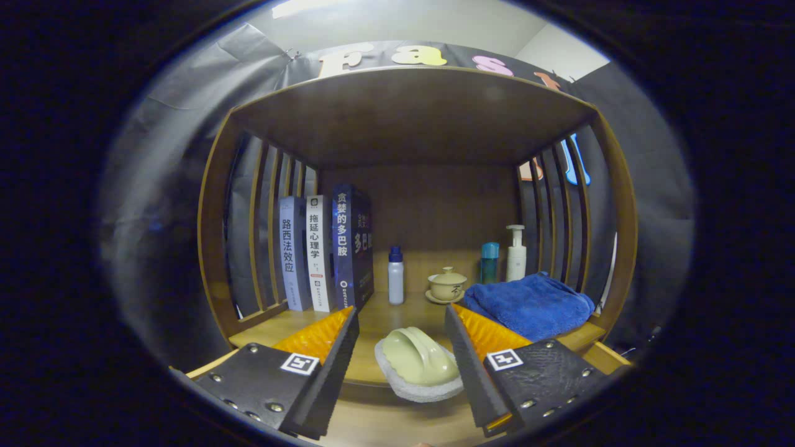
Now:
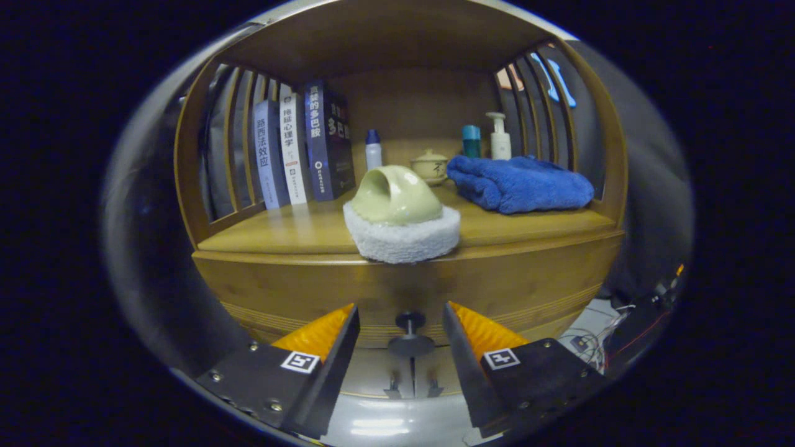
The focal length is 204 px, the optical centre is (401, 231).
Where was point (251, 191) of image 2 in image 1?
[276, 293]
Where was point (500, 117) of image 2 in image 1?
[520, 228]
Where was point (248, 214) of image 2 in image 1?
[273, 313]
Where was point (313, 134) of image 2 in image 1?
[340, 252]
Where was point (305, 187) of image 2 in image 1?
[329, 300]
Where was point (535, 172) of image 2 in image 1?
[543, 311]
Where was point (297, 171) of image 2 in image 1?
[322, 283]
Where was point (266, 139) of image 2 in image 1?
[292, 245]
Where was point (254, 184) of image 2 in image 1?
[278, 287]
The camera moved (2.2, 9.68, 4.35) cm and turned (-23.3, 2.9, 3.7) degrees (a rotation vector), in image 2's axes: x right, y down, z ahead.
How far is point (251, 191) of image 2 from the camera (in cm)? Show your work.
In image 1: (276, 293)
Lens distortion: too large to triangulate
Estimated depth ~ 28.2 cm
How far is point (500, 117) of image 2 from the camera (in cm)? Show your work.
In image 1: (520, 228)
Lens distortion: too large to triangulate
Estimated depth ~ 32.3 cm
